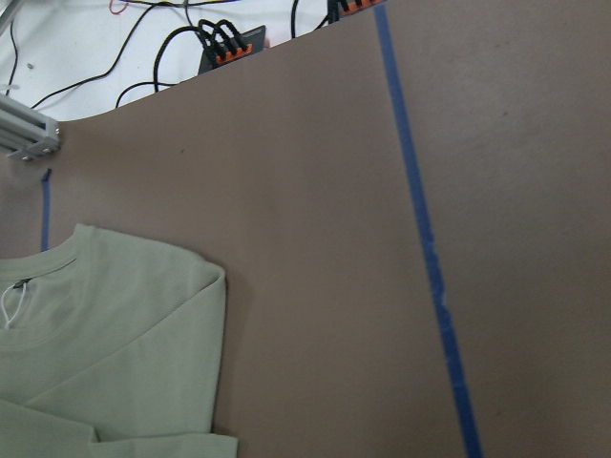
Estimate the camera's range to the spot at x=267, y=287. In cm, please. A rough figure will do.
37 centimetres

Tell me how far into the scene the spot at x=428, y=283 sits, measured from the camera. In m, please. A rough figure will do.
0.33 metres

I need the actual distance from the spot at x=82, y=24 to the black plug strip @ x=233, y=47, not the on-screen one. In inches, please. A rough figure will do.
14 inches

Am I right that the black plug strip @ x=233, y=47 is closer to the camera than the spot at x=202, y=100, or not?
nope

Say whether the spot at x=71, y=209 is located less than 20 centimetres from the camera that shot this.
nope

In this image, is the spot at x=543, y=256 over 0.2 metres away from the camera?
yep

